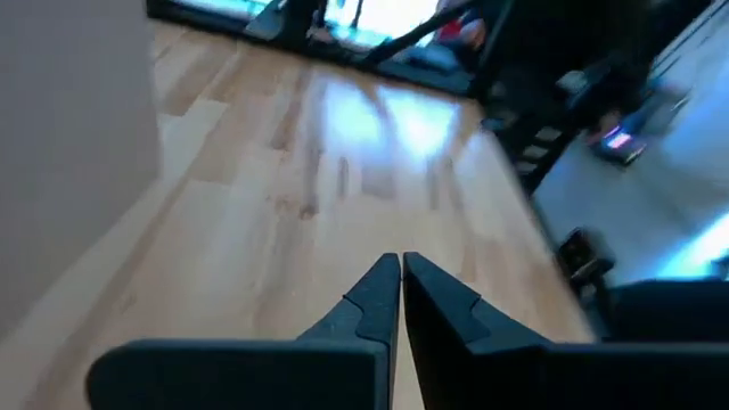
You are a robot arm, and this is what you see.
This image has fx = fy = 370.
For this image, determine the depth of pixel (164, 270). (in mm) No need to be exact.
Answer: approximately 280 mm
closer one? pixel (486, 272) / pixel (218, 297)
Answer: pixel (218, 297)
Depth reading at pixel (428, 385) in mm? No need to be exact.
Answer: approximately 83 mm
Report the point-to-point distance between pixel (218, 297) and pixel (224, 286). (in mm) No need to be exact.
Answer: approximately 11 mm
